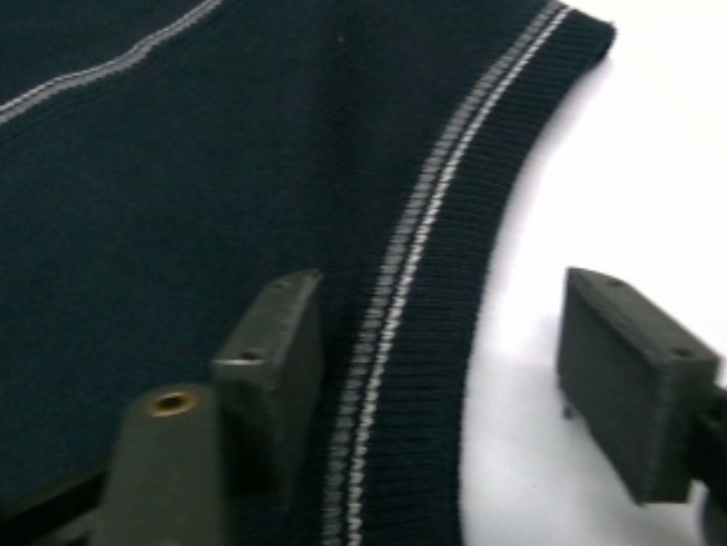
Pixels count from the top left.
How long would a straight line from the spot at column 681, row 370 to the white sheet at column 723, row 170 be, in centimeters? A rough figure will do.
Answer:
9 cm
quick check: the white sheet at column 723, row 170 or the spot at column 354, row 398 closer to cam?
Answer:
The spot at column 354, row 398
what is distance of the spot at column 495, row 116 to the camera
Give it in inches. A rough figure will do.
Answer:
5 in
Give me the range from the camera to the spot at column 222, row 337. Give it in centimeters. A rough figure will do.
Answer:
10 cm
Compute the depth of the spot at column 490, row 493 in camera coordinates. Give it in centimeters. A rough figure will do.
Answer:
9 cm
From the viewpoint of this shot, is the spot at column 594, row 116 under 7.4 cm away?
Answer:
Nope
